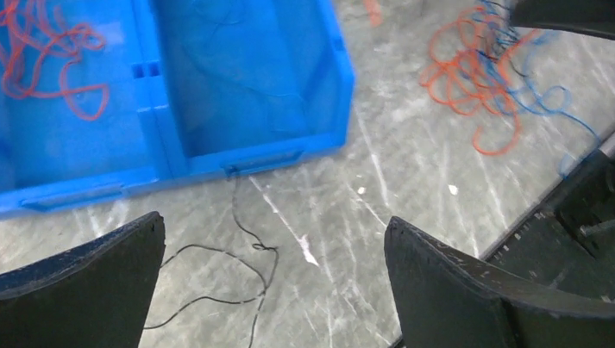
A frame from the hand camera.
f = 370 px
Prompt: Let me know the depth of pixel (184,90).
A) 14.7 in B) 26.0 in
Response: A

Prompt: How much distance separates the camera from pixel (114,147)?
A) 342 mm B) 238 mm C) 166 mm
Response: A

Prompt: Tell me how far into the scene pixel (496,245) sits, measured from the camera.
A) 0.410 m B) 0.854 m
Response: A

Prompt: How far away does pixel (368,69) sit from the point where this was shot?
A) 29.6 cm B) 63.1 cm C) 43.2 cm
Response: C

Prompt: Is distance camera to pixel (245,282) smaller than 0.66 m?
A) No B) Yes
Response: B

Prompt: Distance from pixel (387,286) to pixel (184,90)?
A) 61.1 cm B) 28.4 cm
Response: B

